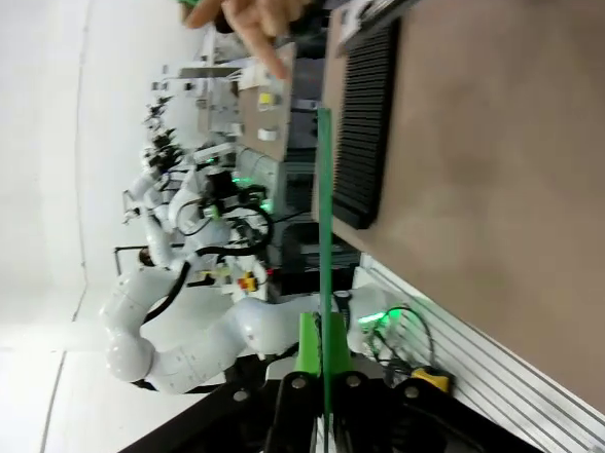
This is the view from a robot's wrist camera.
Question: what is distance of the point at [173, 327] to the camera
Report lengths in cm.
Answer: around 390.3 cm

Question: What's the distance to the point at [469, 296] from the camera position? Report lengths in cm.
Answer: around 51.9 cm

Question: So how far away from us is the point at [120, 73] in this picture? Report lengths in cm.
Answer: around 423.9 cm

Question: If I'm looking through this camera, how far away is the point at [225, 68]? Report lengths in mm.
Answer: around 2260 mm

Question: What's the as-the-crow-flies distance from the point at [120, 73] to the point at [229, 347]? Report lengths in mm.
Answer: around 4695 mm

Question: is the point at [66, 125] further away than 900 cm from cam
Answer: no

